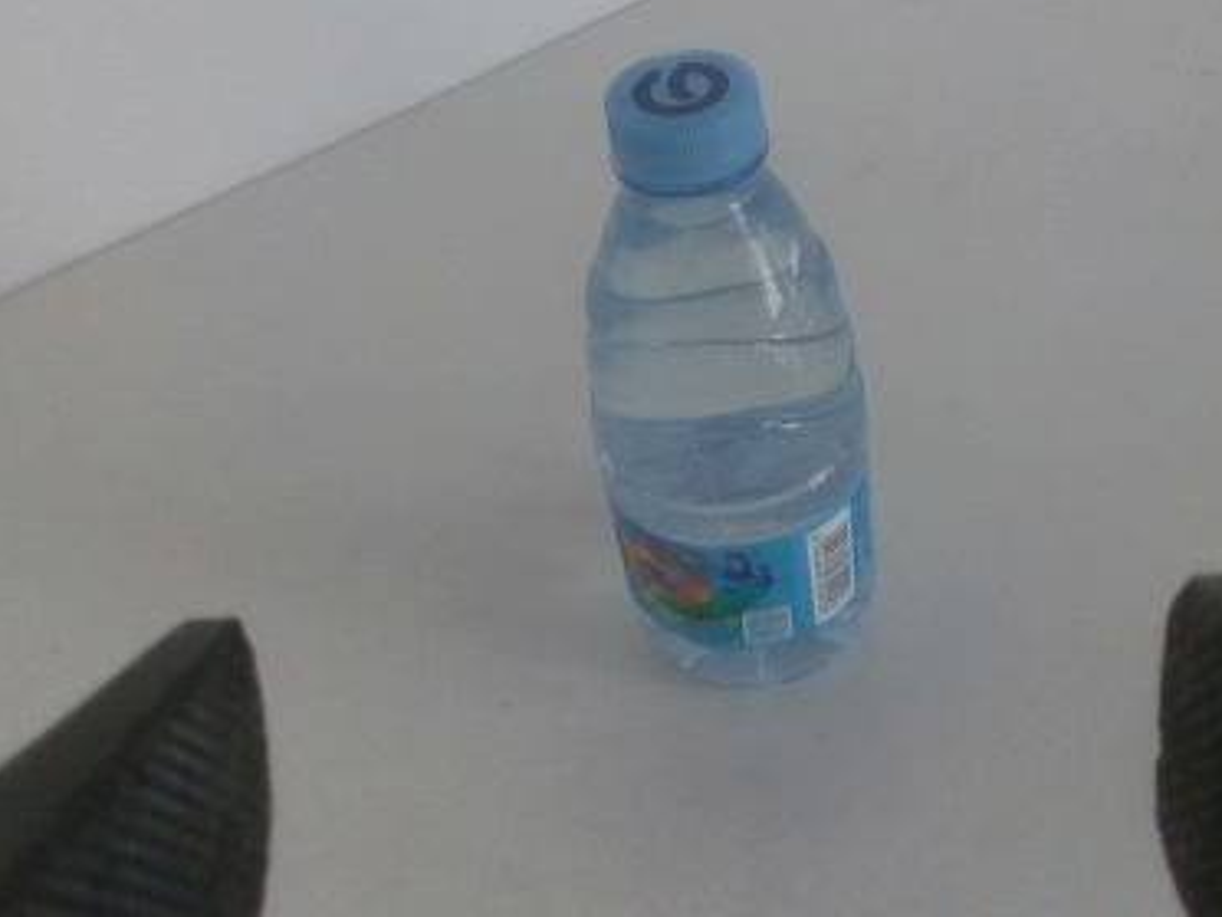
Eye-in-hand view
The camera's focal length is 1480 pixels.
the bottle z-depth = 32.0 cm
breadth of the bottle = 6.2 cm
